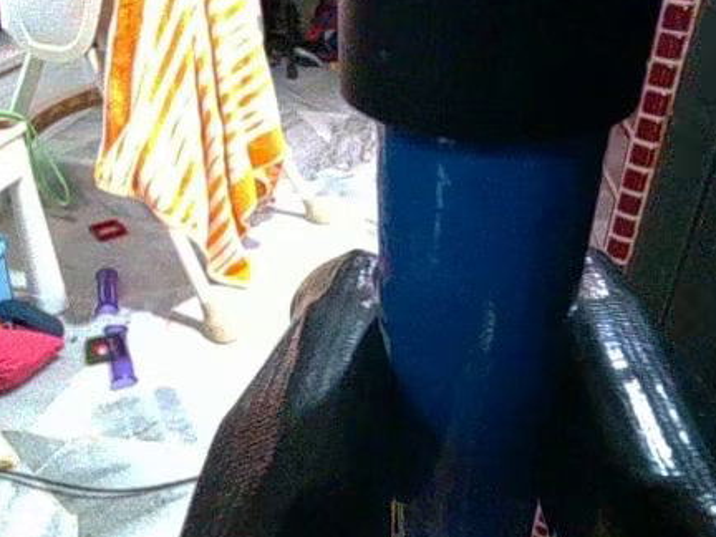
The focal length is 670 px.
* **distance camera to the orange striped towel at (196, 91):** 128.0 cm
